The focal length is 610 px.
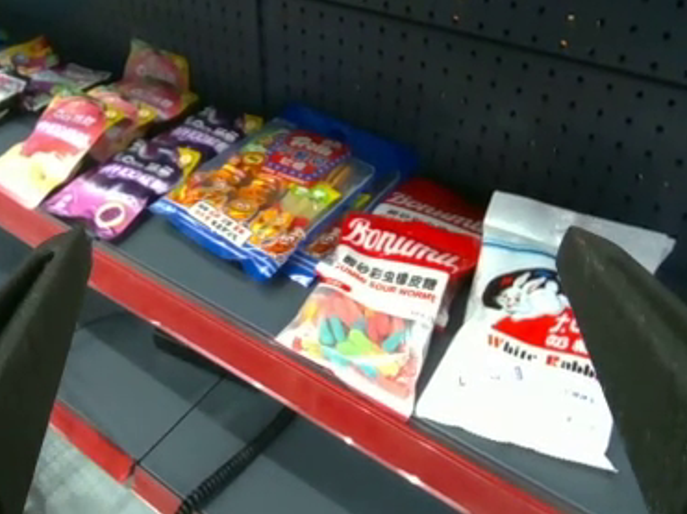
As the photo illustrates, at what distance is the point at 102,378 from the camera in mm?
928

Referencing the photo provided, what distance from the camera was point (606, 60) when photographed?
0.532 m

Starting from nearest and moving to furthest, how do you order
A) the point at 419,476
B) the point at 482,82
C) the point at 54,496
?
the point at 419,476, the point at 482,82, the point at 54,496

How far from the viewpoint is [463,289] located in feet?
1.725

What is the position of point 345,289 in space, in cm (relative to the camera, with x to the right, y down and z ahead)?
(0.1, 2.8, 51.7)

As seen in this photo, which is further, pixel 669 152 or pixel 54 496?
pixel 54 496

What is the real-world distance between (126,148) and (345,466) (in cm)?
51.5

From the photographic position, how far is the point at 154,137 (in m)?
0.742

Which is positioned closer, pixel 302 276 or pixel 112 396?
pixel 302 276

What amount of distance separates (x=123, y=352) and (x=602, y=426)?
0.744 meters

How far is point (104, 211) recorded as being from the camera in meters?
0.602

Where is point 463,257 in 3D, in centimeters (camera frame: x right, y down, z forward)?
(10.0, 0.1, 52.8)

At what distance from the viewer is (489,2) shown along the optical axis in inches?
21.73

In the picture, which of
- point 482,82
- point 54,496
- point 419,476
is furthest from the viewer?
point 54,496

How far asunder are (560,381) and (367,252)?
0.598ft

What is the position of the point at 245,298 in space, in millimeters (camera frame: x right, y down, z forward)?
(-89, 38, 544)

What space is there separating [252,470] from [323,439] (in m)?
0.110

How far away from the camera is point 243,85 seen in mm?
765

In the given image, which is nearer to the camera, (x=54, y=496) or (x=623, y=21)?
(x=623, y=21)

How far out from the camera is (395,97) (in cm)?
65.9

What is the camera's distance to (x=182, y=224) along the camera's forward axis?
22.58 inches

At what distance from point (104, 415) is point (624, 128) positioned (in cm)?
77.3

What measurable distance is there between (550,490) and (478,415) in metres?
0.068
